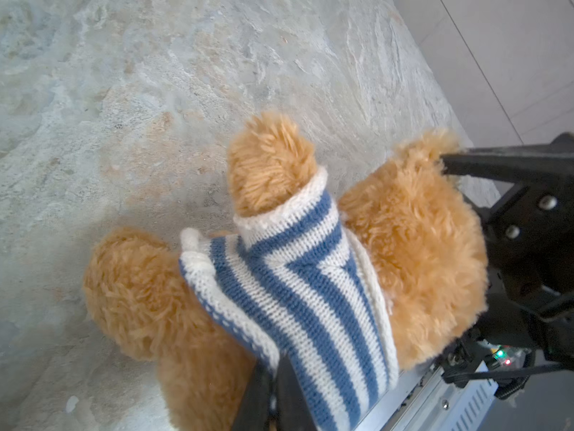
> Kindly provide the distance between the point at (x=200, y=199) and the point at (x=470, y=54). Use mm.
624 mm
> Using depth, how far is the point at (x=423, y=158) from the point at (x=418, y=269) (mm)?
66 mm
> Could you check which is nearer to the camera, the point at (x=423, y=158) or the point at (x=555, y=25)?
the point at (x=423, y=158)
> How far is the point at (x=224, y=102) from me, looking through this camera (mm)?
288 mm
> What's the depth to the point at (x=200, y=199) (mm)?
239 mm
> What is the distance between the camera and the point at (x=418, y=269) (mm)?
121 mm
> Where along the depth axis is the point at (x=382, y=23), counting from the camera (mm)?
507 mm
